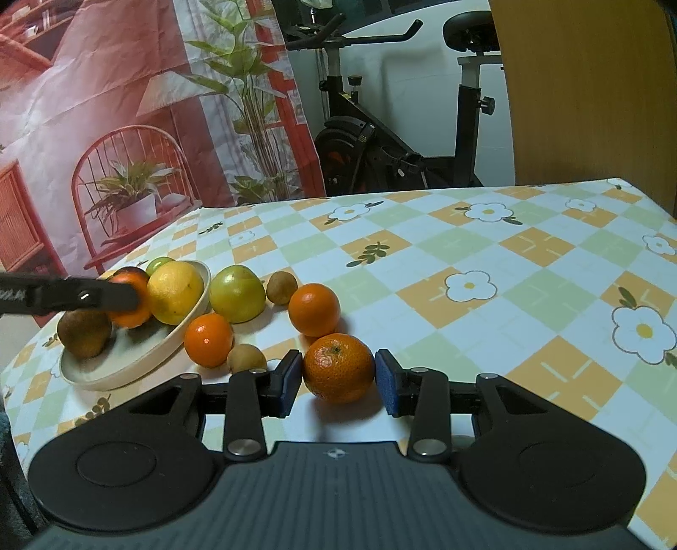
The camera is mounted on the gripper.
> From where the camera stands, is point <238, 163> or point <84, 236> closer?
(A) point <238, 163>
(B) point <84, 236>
B
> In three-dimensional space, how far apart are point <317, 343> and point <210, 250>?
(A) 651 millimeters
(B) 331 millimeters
B
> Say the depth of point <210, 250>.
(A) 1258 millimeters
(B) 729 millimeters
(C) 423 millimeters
C
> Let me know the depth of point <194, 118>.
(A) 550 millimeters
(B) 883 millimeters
B
